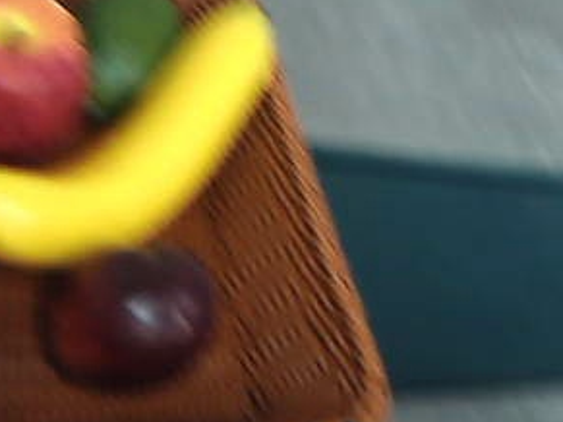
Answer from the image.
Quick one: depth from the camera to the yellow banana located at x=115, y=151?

It's about 38.0 cm away.

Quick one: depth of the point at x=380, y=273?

It's about 47.9 cm away.

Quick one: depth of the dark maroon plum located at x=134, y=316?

It's about 31.5 cm away.

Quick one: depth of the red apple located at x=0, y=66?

It's about 35.1 cm away.

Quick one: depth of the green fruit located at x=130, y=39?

It's about 41.0 cm away.

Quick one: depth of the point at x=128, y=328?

It's about 31.5 cm away.

